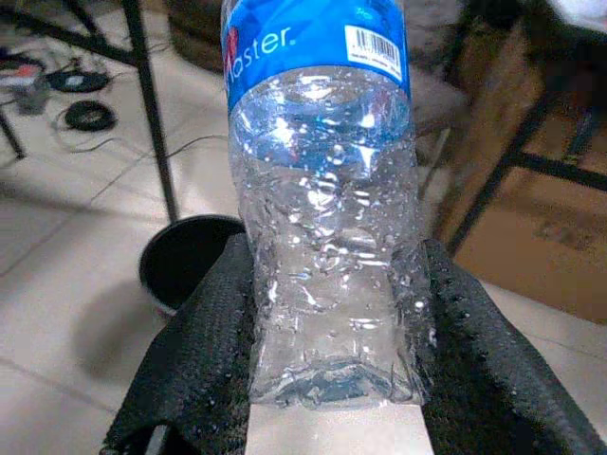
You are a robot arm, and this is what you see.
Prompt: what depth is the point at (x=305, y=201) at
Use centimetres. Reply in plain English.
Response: 7.8 centimetres or so.

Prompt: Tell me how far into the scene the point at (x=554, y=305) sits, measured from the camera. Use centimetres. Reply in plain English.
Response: About 98.5 centimetres.

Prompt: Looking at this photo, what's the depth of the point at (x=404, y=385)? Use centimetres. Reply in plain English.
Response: Depth: 7.3 centimetres.

